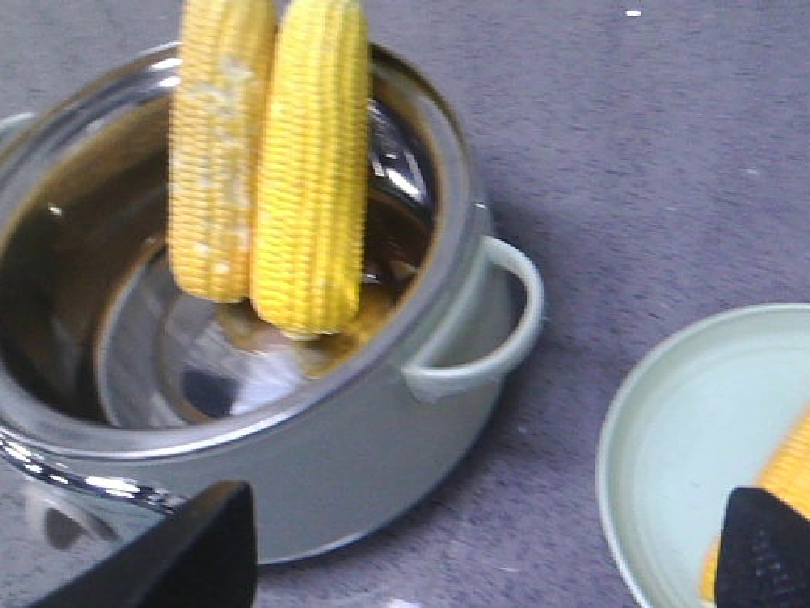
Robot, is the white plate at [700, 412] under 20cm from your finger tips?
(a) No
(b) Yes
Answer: (a)
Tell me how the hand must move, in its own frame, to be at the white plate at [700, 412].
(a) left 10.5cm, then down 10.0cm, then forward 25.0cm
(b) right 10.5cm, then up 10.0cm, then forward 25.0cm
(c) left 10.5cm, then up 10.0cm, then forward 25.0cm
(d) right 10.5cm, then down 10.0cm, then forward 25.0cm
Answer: (d)
